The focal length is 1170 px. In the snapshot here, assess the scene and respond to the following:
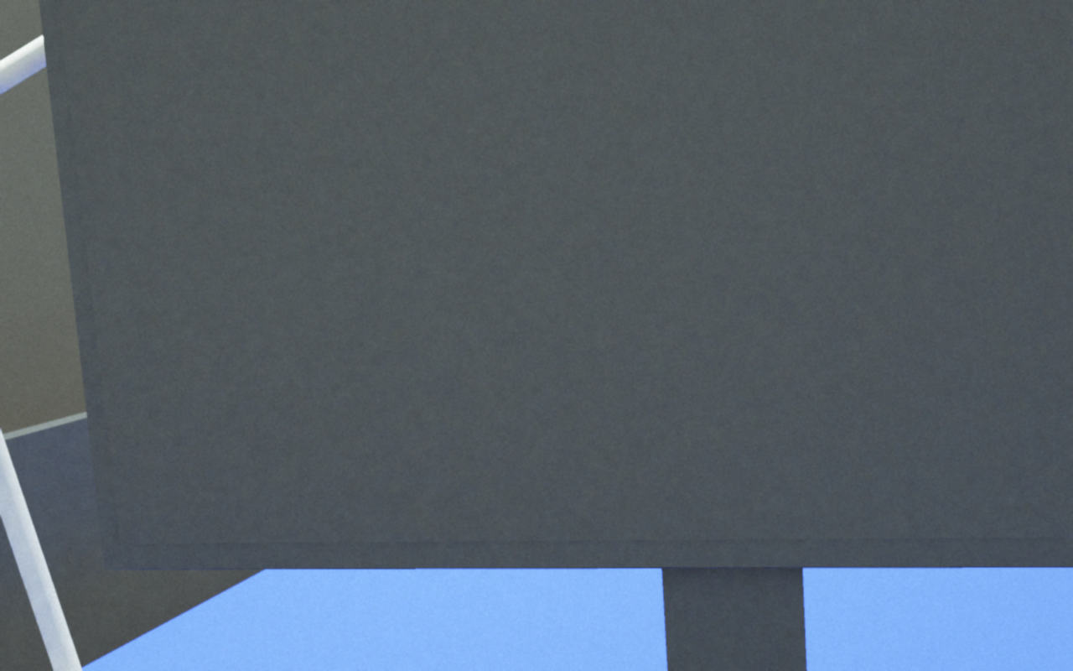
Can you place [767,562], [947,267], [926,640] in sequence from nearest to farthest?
[947,267]
[767,562]
[926,640]

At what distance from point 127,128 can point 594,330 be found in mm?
206

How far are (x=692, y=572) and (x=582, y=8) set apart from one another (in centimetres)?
22.1

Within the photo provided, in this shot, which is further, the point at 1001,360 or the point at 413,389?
the point at 413,389

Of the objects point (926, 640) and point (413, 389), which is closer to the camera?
point (413, 389)

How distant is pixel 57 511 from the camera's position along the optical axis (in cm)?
85.6

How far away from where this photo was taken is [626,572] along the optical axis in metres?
0.847

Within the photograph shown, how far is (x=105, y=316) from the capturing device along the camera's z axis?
0.487 metres

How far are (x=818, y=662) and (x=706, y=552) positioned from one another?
0.259 m

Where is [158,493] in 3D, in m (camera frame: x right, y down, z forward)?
(-0.159, 0.067, 0.493)

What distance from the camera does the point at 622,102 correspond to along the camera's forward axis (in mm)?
435

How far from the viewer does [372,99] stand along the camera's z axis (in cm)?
45.3

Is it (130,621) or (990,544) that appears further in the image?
(130,621)

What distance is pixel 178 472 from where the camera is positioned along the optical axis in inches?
19.29

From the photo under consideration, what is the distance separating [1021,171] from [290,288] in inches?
10.95

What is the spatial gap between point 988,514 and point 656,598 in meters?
0.387

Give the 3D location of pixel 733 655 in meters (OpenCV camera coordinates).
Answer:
(0.078, 0.127, 0.465)

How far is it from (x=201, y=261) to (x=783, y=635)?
277mm

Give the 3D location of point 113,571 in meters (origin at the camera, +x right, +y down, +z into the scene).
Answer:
(-0.328, 0.183, 0.907)

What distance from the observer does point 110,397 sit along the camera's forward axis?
49.1cm

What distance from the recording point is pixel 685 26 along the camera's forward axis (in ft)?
1.400

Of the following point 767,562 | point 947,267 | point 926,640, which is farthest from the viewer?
point 926,640

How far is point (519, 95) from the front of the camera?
44.2cm
